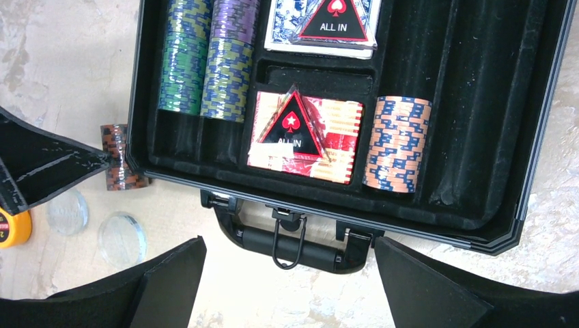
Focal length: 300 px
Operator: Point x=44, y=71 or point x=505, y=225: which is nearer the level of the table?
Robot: It's point x=44, y=71.
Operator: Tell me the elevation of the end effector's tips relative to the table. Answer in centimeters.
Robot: I'd estimate 13.3 cm.
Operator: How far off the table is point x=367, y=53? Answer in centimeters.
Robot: It's 2.8 cm up.
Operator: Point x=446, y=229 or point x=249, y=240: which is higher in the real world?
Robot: Point x=446, y=229 is higher.
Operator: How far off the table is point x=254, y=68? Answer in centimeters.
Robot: It's 2.5 cm up.
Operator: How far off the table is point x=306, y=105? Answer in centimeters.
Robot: Its height is 3.0 cm.
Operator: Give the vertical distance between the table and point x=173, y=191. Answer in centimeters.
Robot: It's 0.0 cm up.
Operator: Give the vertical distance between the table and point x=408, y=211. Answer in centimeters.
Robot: It's 4.2 cm up.
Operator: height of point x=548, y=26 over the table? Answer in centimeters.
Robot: Its height is 4.0 cm.
